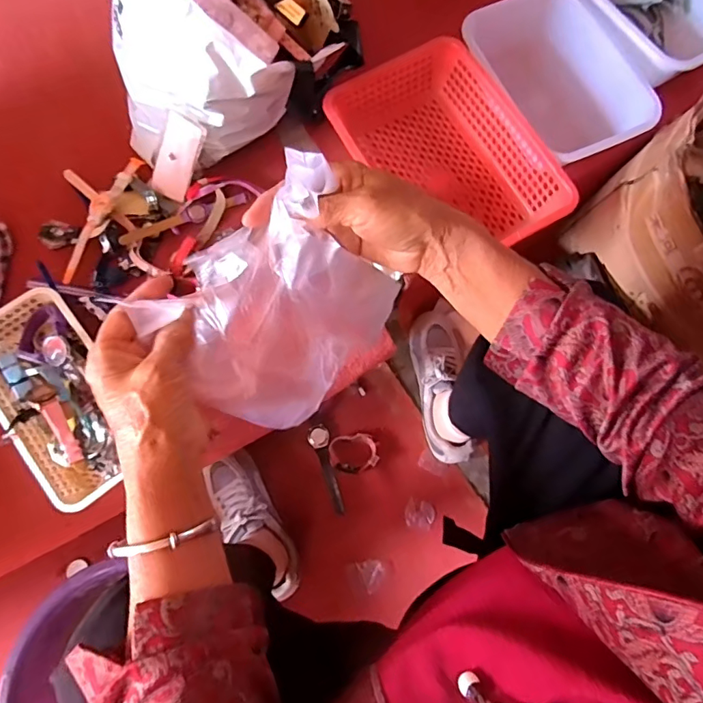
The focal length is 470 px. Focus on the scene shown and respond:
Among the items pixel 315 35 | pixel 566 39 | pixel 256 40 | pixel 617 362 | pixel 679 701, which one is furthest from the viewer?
pixel 566 39

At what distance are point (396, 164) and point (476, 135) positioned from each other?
13.2cm

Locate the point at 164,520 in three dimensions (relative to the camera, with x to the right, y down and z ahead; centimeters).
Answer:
(-11.0, 9.8, 28.9)

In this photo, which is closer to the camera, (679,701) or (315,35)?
(679,701)

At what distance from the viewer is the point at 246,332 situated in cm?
32.9

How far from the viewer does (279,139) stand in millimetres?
747

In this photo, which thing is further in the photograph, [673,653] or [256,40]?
[256,40]

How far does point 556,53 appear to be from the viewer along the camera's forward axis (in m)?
0.740

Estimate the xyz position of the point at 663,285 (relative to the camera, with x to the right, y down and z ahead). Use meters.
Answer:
(0.416, -0.091, 0.621)

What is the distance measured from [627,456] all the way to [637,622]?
143 mm

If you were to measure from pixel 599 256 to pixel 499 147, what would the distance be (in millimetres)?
236

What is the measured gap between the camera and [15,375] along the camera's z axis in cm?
55.0

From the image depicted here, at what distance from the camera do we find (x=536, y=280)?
1.050 ft

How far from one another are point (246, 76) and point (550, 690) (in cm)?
60.7

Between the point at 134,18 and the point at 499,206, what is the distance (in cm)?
53.2

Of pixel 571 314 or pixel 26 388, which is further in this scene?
pixel 26 388

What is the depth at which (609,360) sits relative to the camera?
0.311 m

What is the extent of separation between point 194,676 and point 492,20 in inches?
36.40

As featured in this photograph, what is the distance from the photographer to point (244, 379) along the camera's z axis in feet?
1.115

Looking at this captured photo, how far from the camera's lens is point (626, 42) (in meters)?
0.685

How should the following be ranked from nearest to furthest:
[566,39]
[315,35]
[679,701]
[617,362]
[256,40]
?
[679,701] < [617,362] < [256,40] < [315,35] < [566,39]

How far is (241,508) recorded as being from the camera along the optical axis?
687 millimetres

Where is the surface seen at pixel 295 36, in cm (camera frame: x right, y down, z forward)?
(-7.1, -40.4, 58.0)
